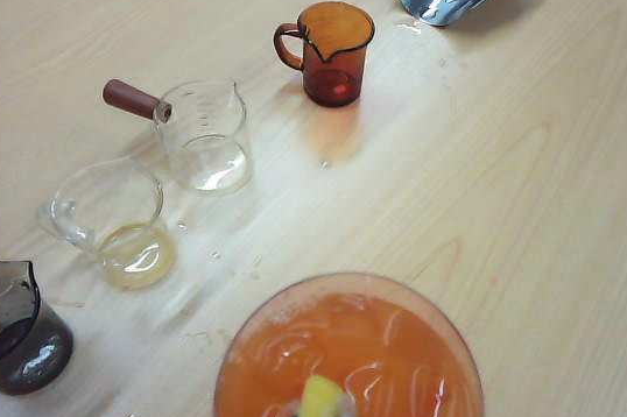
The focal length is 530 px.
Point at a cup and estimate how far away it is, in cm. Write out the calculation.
Location: (336, 30)
Edges: (304, 10), (360, 83)
Span in pixels = sqrt((360 - 304)^2 + (83 - 10)^2) = 92 px
Actual span: about 7.0 cm
Distance from the camera = focal length * actual span / span in pixels = 530 * 7.0 / 92 = 40.3 cm
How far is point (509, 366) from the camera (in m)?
0.341
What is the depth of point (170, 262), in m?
0.355
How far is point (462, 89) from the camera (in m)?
0.472
